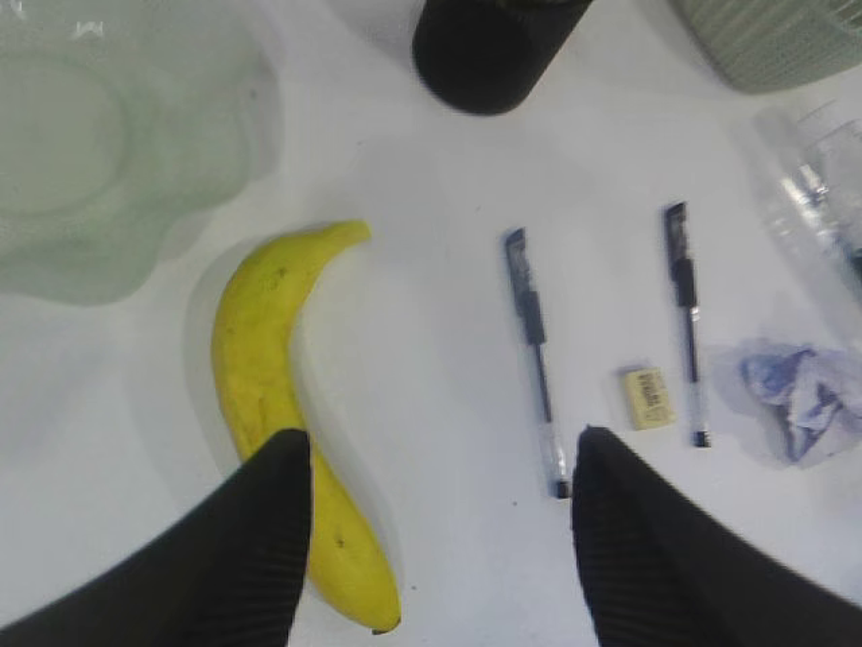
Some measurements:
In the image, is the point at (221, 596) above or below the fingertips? In the image, the point at (221, 596) is below the fingertips.
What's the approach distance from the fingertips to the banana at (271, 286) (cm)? Roughly 18.1 centimetres ahead of the tips.
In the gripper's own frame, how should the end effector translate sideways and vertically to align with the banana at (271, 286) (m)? It's 0.076 metres to the left and 0.028 metres down.
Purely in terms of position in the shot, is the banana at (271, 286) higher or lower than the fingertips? In the shot, the banana at (271, 286) appears higher than the fingertips.
